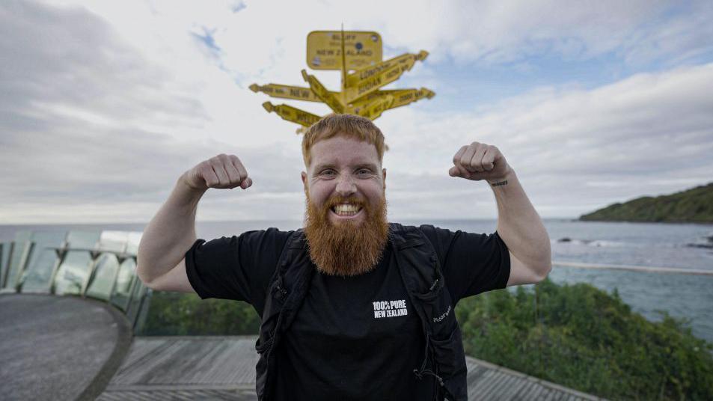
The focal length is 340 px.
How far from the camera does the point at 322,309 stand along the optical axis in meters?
1.46

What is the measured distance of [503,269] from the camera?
5.26 ft

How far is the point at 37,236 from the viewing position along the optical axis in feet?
27.5

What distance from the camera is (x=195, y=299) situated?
5129 mm

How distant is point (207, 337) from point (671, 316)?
5.55 metres

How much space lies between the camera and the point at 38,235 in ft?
27.4

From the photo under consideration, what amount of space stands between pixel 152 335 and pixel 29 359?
1.31m

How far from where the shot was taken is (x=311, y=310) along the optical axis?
1457 millimetres

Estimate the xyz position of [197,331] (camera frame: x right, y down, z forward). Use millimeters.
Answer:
(-2254, 1856, 4875)

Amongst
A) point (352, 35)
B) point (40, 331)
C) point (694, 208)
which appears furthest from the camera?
point (694, 208)

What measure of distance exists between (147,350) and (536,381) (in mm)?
4587

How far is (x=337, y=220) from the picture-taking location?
1627 millimetres

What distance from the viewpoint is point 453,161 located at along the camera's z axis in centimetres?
150

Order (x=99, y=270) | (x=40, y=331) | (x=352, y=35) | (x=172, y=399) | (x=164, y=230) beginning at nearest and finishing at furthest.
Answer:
(x=164, y=230), (x=172, y=399), (x=352, y=35), (x=40, y=331), (x=99, y=270)

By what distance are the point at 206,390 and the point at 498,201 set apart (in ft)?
11.2

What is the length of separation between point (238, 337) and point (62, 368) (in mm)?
1942

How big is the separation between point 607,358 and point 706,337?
0.92 m

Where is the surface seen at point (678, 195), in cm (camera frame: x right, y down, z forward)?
(7192, -108, 7650)

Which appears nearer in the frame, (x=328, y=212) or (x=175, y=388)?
(x=328, y=212)

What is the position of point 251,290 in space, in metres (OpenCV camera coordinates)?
(-0.48, 0.41, 1.57)

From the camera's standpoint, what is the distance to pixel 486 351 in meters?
4.07

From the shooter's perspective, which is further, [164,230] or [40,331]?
[40,331]
